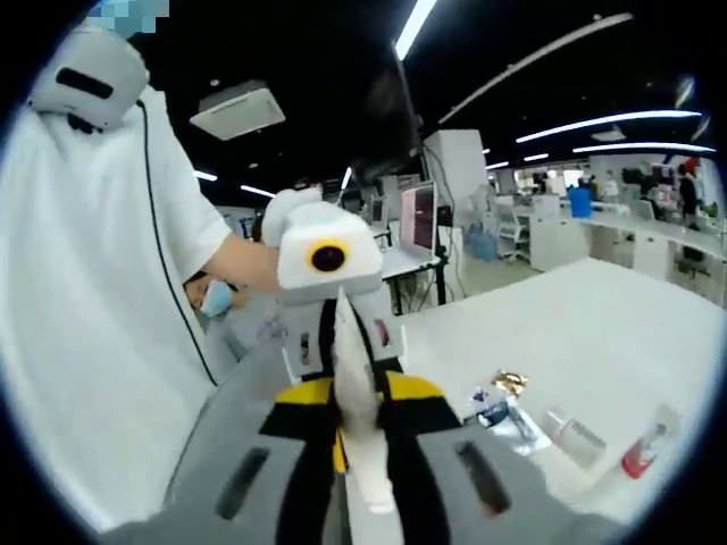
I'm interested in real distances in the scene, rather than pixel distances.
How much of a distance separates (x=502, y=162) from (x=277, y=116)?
4.95 m

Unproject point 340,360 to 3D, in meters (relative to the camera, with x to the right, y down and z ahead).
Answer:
(-0.009, 0.040, 0.102)

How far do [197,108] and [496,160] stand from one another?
19.591ft

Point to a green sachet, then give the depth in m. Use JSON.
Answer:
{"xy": [506, 419], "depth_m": 0.255}

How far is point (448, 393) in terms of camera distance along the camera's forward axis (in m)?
0.36

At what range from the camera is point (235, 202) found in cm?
521.3

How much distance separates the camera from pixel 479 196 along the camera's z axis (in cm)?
372.5

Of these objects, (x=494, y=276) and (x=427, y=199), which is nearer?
(x=427, y=199)

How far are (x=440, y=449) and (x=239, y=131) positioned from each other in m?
3.66

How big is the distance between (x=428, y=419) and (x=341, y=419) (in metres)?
0.04

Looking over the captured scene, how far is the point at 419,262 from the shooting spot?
0.73m

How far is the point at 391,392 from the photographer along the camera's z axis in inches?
3.65

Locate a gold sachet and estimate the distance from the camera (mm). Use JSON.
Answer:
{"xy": [507, 380], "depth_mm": 334}

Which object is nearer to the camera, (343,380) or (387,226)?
(343,380)

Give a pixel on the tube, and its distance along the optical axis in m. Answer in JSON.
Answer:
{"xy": [360, 454], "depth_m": 0.093}

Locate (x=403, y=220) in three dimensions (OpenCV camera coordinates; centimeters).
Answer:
(17.7, -20.7, 95.4)

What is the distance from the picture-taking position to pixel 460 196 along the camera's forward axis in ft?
14.05

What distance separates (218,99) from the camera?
1.79 m

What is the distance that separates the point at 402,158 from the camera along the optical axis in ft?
1.86

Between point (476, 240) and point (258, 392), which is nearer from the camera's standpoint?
point (258, 392)
